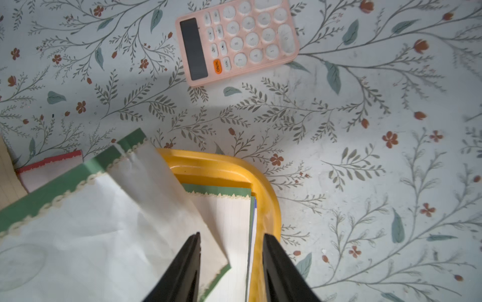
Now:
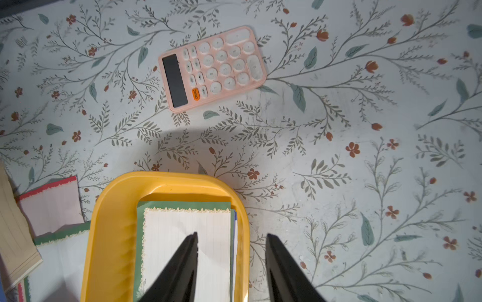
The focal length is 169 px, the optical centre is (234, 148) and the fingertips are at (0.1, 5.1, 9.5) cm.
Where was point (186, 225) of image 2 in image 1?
[201, 210]
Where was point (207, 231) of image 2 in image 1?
[225, 218]
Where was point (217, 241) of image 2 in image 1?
[235, 229]
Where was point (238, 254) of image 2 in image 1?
[257, 243]
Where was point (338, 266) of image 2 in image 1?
[363, 262]
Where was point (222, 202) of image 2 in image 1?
[241, 188]
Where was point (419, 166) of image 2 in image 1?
[463, 162]
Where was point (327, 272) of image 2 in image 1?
[350, 267]
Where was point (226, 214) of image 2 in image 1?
[245, 201]
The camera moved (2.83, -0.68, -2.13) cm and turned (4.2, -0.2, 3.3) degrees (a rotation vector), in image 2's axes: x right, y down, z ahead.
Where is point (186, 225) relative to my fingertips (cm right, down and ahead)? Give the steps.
Match in image 1: (201, 210)
Lens distortion: small
With the camera's turn undone = (201, 210) rotated by (-4.2, 0.2, -3.3) degrees = (205, 226)
Shift in x = 205 - 186 = 19 px
Pixels from centre = 205 - 234 = -29 px
Depth = (focal length * move right - pixels from centre * move ahead) / shift = (169 * 2.83 - (-29) * (-2.13)) / 19 = (478.27 - 61.77) / 19 = 416.5 / 19 = 21.9 cm
Right of the camera ~ -6.2 cm
Down from the camera ~ 9.3 cm
From the fingertips = (right, down, depth) - fingertips = (-6.2, 9.3, 21.9) - (0.1, 5.1, 9.5) = (-6.3, 4.2, 12.4) cm
Is that point where the fingertips would close? no
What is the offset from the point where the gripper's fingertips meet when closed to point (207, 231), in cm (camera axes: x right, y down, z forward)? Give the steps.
Match in image 1: (225, 218)
Lens distortion: small
With the camera's turn undone = (225, 218) rotated by (-4.2, 0.2, -3.3) degrees = (230, 233)
Shift in x = 230 - 207 = 23 px
Pixels from centre = 230 - 234 = -4 px
Depth = (focal length * move right - pixels from centre * move ahead) / shift = (169 * 2.83 - (-4) * (-2.13)) / 23 = (478.27 - 8.52) / 23 = 469.75 / 23 = 20.4 cm
Right of the camera ~ -3.2 cm
Down from the camera ~ 9.3 cm
From the fingertips = (right, down, depth) - fingertips = (-3.2, 9.3, 20.4) - (0.1, 5.1, 9.5) = (-3.3, 4.2, 10.9) cm
Is that point where the fingertips would close? no
